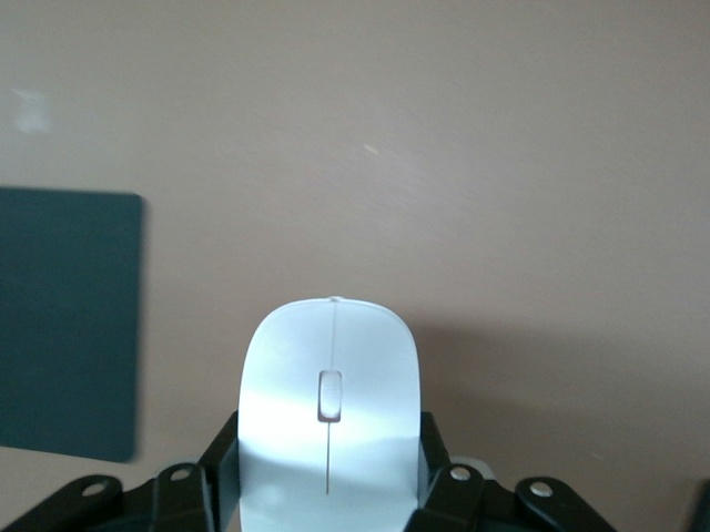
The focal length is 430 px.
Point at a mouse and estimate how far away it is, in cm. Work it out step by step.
Position in the image: (331, 394)
Endpoints: (239, 414), (419, 414)
Size in pixels = 419 - 239 = 180 px
Real size ~ 5.8 cm
Depth = focal length * real size / size in pixels = 430 * 5.8 / 180 = 13.9 cm
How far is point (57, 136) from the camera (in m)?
0.325
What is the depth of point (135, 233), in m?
0.319
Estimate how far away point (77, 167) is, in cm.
32.4
